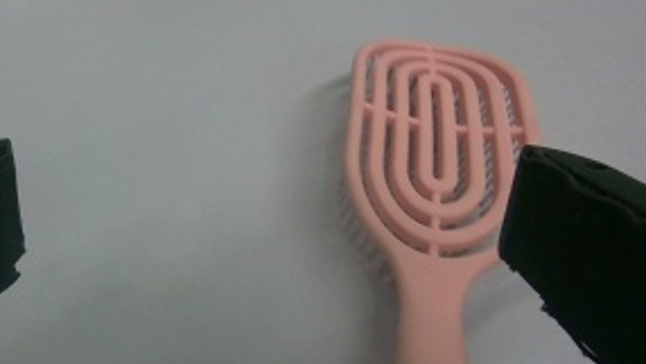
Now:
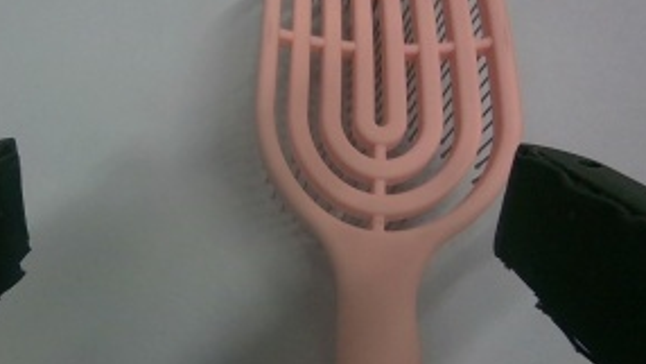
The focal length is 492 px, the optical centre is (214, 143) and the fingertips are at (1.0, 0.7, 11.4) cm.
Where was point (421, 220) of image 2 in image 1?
[466, 253]
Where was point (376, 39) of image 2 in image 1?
[434, 118]
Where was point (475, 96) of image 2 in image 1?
[510, 167]
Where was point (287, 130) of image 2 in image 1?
[368, 174]
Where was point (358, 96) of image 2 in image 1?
[420, 156]
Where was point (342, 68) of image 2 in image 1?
[409, 136]
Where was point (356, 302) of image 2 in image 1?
[416, 311]
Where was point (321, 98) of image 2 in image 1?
[393, 155]
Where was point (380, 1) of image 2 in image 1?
[437, 93]
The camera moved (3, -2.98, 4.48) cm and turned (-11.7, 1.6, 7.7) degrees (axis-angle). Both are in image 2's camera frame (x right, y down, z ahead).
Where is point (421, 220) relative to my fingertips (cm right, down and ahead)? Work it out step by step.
Same point in image 1: (466, 253)
Lens distortion: small
Without the rotation = (466, 253) rotated by (11.7, -1.6, -7.7) degrees = (450, 118)
Parallax in y = 118 - 220 = -102 px
Pixels from centre = 118 - 143 = -25 px
Depth = (focal length * move down - pixels from centre * move ahead) / parallax = (492 * (-2.98) - (-25) * 4.48) / (-102) = (-1466.16 - (-112)) / (-102) = -1354.16 / (-102) = 13.3 cm
Right of the camera = (x - centre x) * depth / focal length = (421 - 214) * 13.3 / 492 = 5.6 cm
Down from the camera = (y - centre y) * depth / focal length = (220 - 143) * 13.3 / 492 = 2.1 cm
From the fingertips = (right, down, depth) - fingertips = (5.6, 2.1, 13.3) - (1.0, 0.7, 11.4) = (4.6, 1.4, 1.9) cm
Would closing now pinch that exact spot? no
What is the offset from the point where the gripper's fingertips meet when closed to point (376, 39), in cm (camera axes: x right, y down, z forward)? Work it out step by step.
Same point in image 1: (434, 118)
Lens distortion: small
Without the rotation = (434, 118) rotated by (11.7, -1.6, -7.7) degrees = (413, -14)
Parallax in y = -14 - 39 = -53 px
Pixels from centre = -14 - 143 = -157 px
Depth = (focal length * move down - pixels from centre * move ahead) / parallax = (492 * (-2.98) - (-157) * 4.48) / (-53) = (-1466.16 - (-703.36)) / (-53) = -762.8 / (-53) = 14.4 cm
Right of the camera = (x - centre x) * depth / focal length = (376 - 214) * 14.4 / 492 = 4.7 cm
Down from the camera = (y - centre y) * depth / focal length = (39 - 143) * 14.4 / 492 = -3.0 cm
From the fingertips = (right, down, depth) - fingertips = (4.7, -3.0, 14.4) - (1.0, 0.7, 11.4) = (3.7, -3.7, 3.0) cm
Would closing now pinch that exact spot? no
